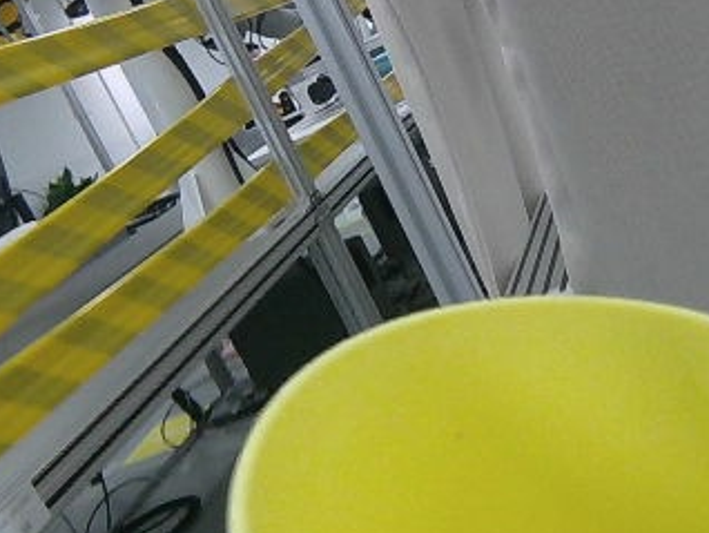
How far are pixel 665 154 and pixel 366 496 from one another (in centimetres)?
67.1

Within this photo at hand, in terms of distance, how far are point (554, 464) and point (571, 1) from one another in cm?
64.0

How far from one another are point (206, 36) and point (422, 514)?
2.122 metres

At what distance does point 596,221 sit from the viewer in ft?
2.601

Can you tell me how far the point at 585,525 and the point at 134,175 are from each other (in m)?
1.612

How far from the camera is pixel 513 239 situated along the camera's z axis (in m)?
1.149

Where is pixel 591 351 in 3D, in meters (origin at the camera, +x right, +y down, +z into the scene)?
(0.035, 0.013, 0.151)

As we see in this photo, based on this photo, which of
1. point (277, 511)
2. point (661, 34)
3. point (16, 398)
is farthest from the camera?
point (16, 398)

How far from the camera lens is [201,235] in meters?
1.833

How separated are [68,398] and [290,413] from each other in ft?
4.651

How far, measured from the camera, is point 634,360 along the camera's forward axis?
0.488ft

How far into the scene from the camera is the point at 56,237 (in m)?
1.502

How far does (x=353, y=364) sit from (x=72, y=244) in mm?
1438

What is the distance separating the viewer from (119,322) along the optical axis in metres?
1.557

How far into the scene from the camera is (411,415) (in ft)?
0.497

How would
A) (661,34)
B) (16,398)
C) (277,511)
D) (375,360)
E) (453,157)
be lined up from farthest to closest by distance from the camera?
(16,398), (453,157), (661,34), (375,360), (277,511)

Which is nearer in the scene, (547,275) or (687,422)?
(687,422)

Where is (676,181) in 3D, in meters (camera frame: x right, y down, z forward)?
(0.246, -0.064, 0.769)

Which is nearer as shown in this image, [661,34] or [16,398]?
[661,34]

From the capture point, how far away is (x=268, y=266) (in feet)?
6.329

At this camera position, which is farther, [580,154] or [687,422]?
[580,154]

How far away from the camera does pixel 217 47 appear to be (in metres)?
2.100

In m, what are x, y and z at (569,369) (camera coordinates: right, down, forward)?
(0.032, 0.015, 0.153)
